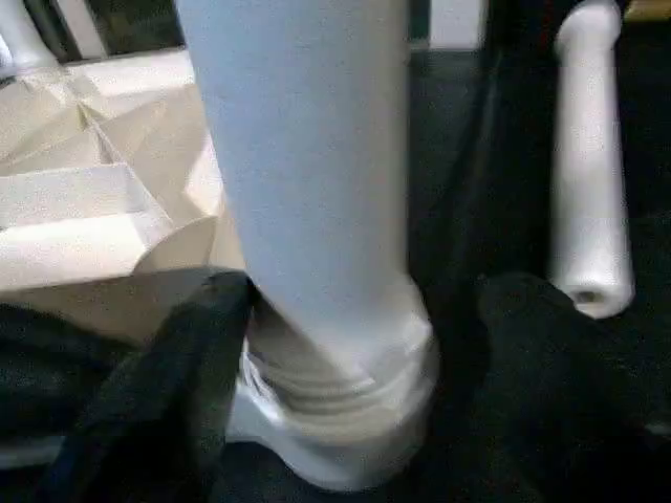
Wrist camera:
the spot at (455, 299) depth: 0.23m
the spot at (458, 323) depth (from camera): 0.22m
3D dist the spot at (533, 259) to the spot at (420, 277): 0.07m
depth gap the spot at (621, 93) vs the spot at (533, 259): 0.18m
